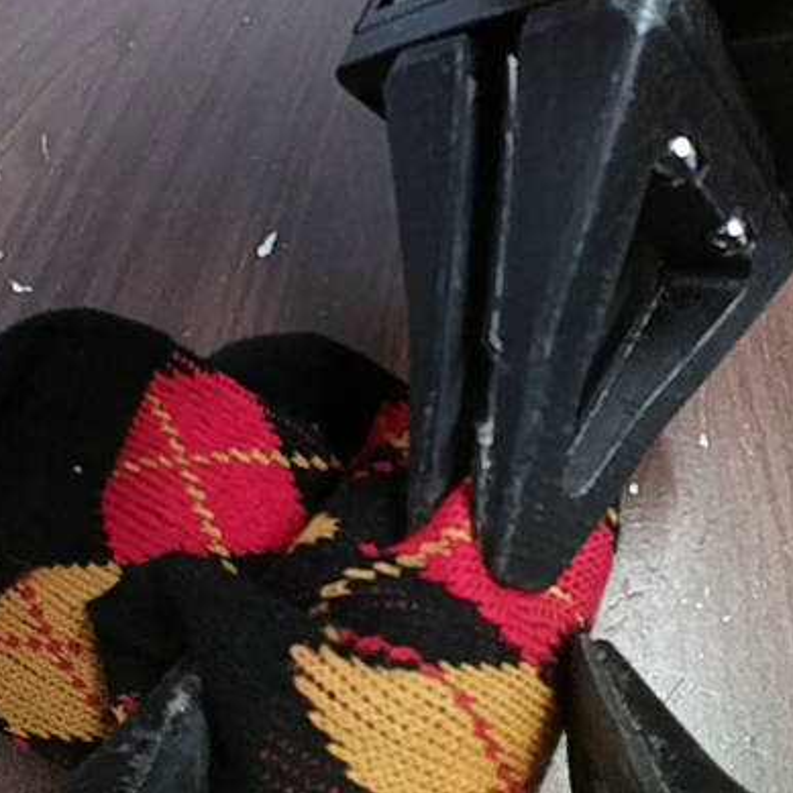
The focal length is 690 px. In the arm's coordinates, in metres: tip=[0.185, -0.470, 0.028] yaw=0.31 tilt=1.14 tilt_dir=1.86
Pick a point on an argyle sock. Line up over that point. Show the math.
Argyle sock: at (113, 504)
Spot straight below the gripper: (401, 675)
Offset right in the image ≈ -0.050 m
Offset up in the image ≈ 0.025 m
Image right, in the arm's axes = (cos(yaw), sin(yaw)) = (cos(0.31), sin(0.31)) = (0.952, 0.305)
Image up, in the arm's axes = (-sin(yaw), cos(yaw)) = (-0.305, 0.952)
Move = offset right * image right + offset up * image up = -0.050 * (0.952, 0.305) + 0.025 * (-0.305, 0.952) = (-0.055, 0.009) m
Target = tip + move = (0.185, -0.470) + (-0.055, 0.009) = (0.130, -0.461) m
Distance to move = sqrt((-0.055)^2 + 0.009^2) = 0.056 m
Lined up before the move (within 0.02 m)? 0.056 >= 0.02, so no
